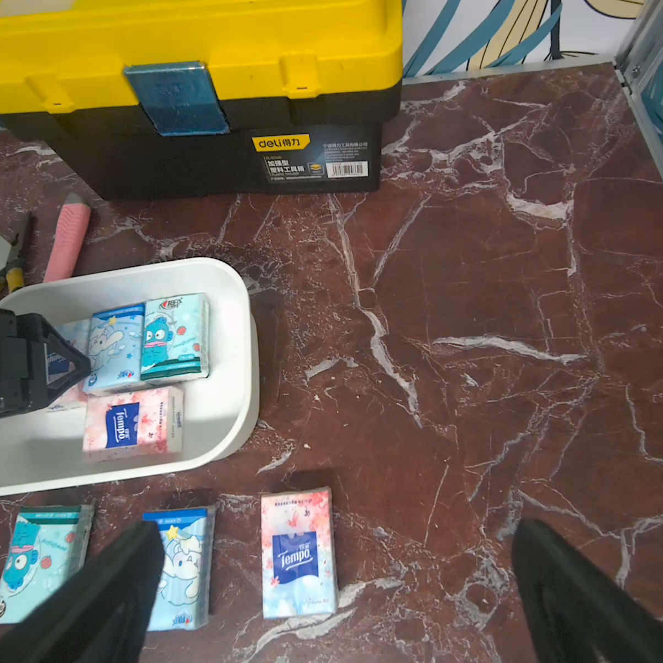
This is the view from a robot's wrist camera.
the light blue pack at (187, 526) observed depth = 288 mm
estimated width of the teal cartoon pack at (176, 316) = 60 mm
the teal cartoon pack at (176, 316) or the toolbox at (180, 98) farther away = the teal cartoon pack
